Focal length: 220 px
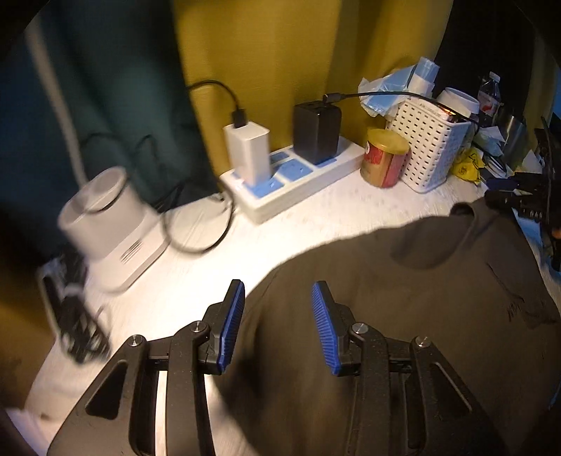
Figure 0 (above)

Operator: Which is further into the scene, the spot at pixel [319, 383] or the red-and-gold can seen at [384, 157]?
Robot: the red-and-gold can seen at [384, 157]
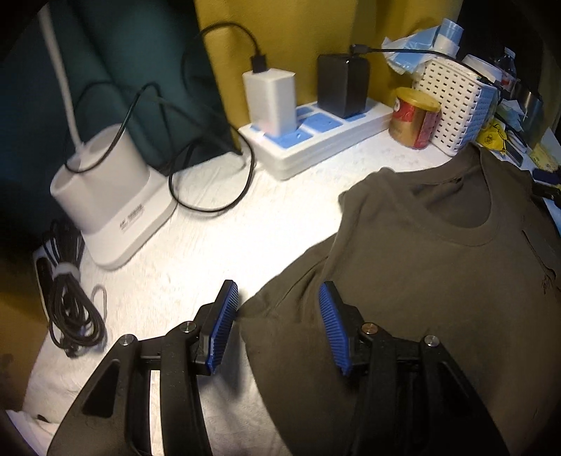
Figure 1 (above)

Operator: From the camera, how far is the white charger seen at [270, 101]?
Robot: 15.1 centimeters
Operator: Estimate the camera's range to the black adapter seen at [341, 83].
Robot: 16.5 centimeters
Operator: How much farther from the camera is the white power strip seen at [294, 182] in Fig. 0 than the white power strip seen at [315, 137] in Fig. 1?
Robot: 4.7 centimeters
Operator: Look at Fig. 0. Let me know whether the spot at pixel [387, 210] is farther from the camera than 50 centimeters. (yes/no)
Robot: no
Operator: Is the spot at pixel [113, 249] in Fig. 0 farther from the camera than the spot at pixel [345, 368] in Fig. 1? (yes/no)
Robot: yes
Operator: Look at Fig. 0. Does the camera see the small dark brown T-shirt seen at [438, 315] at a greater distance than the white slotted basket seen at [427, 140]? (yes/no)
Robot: no
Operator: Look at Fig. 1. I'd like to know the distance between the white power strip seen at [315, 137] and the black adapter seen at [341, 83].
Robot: 6.5 centimeters
